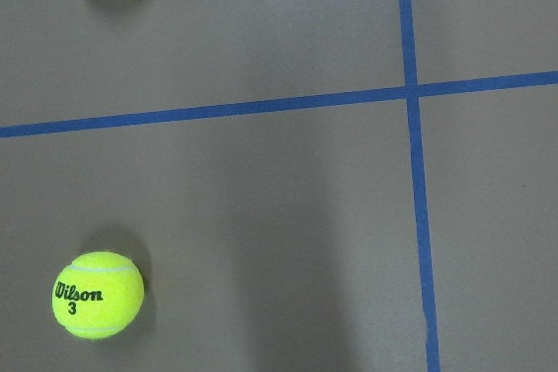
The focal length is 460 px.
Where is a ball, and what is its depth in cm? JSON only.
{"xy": [99, 289], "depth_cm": 34.7}
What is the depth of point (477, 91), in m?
0.372
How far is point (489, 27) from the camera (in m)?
0.371
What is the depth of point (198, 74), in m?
0.400
